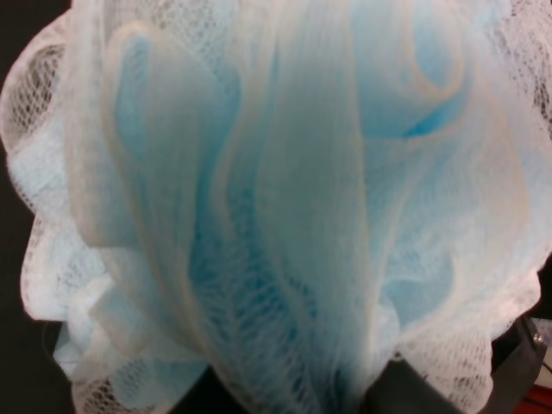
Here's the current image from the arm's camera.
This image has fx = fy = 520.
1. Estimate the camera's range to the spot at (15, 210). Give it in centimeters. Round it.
30 centimeters
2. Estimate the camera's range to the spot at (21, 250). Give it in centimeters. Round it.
30 centimeters
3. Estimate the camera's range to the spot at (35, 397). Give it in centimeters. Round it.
30 centimeters
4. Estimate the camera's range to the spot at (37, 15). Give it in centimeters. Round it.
30 centimeters
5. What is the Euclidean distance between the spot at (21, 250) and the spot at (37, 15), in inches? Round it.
5 inches
